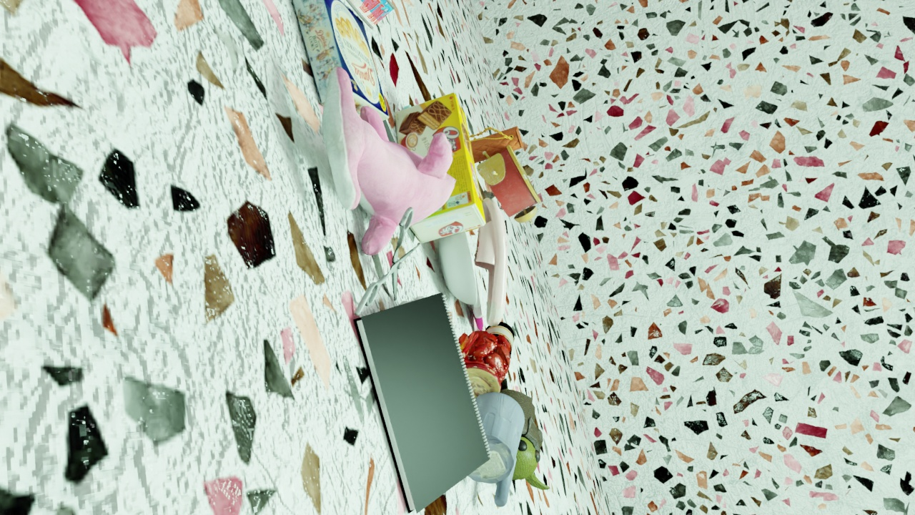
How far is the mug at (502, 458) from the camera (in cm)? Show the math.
Endpoints: (505, 394), (495, 504)
True size: about 15.4 cm
Size in the image = sqrt((505 - 495)^2 + (504 - 394)^2) = 110 px
Focal length: about 660 px
Depth = focal length * true size / size in the image = 660 * 15.4 / 110 = 92.4 cm
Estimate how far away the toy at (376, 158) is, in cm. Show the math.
Endpoints: (338, 68), (375, 254)
True size: about 21.8 cm
Size in the image = sqrt((375 - 338)^2 + (254 - 68)^2) = 190 px
Depth = focal length * true size / size in the image = 660 * 21.8 / 190 = 75.7 cm
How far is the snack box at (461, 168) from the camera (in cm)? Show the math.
Endpoints: (423, 103), (451, 235)
True size: about 21.4 cm
Size in the image = sqrt((451 - 423)^2 + (235 - 103)^2) = 135 px
Depth = focal length * true size / size in the image = 660 * 21.4 / 135 = 104.6 cm
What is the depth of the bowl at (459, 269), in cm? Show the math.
Endpoints: (455, 234), (469, 305)
True size: about 11.8 cm
Size in the image = sqrt((469 - 455)^2 + (305 - 234)^2) = 72 px
Depth = focal length * true size / size in the image = 660 * 11.8 / 72 = 108.2 cm
